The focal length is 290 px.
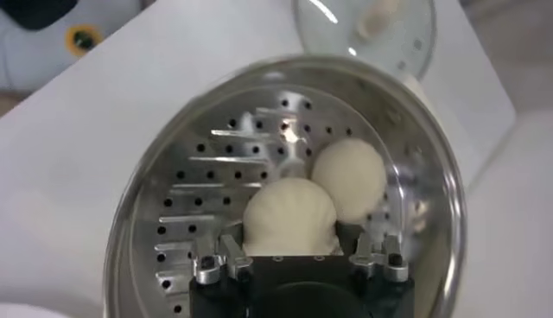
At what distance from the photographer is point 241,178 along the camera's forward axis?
10.17 inches

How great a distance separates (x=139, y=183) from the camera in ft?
0.534

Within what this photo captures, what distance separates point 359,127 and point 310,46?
20.1 cm

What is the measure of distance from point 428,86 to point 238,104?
1.405 ft

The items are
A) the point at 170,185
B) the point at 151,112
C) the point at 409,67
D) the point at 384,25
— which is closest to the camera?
the point at 170,185

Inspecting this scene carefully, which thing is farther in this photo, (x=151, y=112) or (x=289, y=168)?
(x=151, y=112)

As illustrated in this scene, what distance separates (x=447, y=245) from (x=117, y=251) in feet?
0.924

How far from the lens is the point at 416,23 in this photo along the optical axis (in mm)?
514

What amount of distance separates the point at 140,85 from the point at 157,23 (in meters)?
0.083

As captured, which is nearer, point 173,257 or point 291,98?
point 173,257

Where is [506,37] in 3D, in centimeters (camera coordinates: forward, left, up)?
(91.2, -73.9, 41.0)

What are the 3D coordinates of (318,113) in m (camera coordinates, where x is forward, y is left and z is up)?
(0.287, -0.040, 0.051)

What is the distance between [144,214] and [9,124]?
9.05 inches

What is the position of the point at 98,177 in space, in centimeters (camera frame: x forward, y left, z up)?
(34.5, 22.1, -1.6)

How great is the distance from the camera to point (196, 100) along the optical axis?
0.567ft

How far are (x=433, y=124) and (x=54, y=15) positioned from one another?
93.1cm

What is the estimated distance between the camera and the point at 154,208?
227 mm

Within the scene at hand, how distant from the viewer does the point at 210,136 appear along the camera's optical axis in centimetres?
24.6

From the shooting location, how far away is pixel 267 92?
10.42 inches

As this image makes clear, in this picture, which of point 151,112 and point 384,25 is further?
point 384,25

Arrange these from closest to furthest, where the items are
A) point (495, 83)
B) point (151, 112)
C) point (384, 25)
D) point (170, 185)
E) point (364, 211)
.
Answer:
point (170, 185) → point (364, 211) → point (151, 112) → point (384, 25) → point (495, 83)

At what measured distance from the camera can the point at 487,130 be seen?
0.595m

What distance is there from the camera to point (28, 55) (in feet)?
2.395
